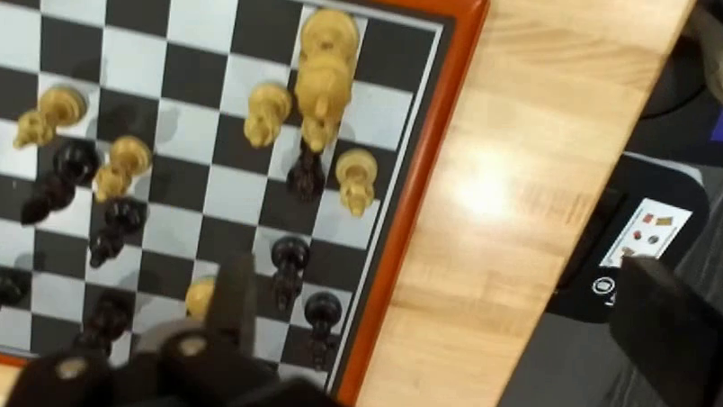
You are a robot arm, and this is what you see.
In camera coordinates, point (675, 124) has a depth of 946 millimetres.
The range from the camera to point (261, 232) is 463 millimetres.
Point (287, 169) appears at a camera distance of 441 millimetres.
